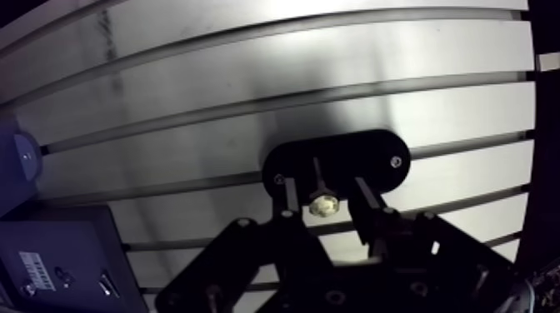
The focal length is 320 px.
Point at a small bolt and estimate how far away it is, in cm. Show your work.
Position in the image: (323, 206)
Edges: (309, 206), (338, 206)
Size in the image = 338 − 309 = 29 px
True size ≈ 1.7 cm
Distance = focal length × true size / size in the image = 320 × 1.7 / 29 = 18.8 cm
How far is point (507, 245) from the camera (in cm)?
23.5
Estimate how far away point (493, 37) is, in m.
0.183
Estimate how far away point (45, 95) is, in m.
0.223
